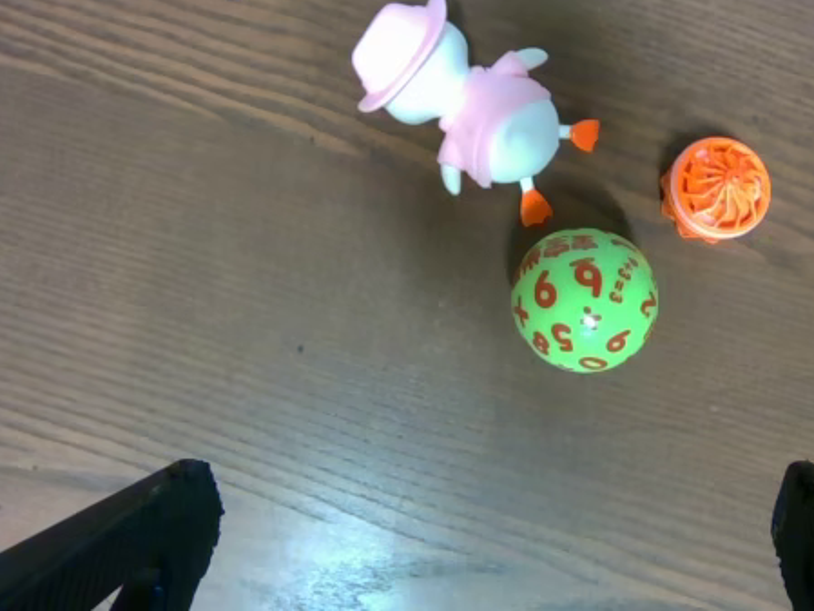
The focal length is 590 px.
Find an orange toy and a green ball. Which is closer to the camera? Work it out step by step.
Orange toy: pixel (717, 189), depth ≈ 29.5 cm
Green ball: pixel (586, 300), depth ≈ 24.2 cm
Comparison: 24.2 < 29.5
Closer: green ball
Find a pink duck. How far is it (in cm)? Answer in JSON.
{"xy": [474, 104], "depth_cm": 27.8}
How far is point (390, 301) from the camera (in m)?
0.30
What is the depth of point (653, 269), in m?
0.31
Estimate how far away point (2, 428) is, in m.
0.28
